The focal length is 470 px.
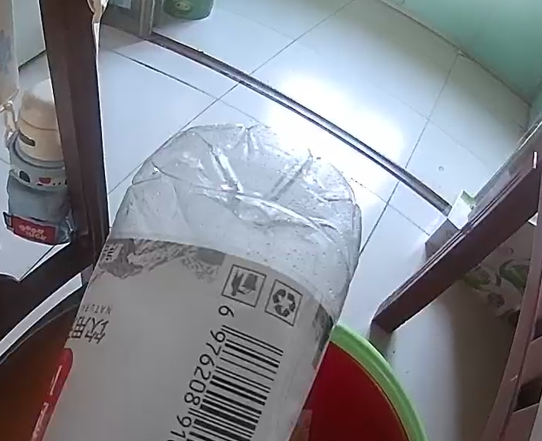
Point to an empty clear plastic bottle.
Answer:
(201, 378)

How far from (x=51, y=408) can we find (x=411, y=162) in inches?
61.94

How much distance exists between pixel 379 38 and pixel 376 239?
4.061 ft

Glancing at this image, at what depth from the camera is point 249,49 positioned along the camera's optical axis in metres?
1.674

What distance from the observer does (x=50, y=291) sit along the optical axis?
1.478 ft

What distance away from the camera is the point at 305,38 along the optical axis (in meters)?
1.848

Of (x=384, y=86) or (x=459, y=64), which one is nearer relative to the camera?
(x=384, y=86)

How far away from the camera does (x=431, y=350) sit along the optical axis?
3.635 ft

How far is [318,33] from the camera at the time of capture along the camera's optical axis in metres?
1.917

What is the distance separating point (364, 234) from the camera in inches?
49.98

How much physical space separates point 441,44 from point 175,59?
154.8 cm

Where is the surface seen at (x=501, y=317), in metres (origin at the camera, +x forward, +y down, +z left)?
(1.262, 0.233, -0.695)

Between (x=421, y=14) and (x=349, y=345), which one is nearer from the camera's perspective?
(x=349, y=345)

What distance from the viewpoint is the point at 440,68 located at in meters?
2.114

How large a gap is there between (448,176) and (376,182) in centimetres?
33.9

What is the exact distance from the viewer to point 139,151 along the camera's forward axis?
4.003 ft

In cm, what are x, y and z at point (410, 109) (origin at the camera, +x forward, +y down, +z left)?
(175.5, -44.8, -55.1)

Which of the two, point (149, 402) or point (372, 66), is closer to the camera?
point (149, 402)
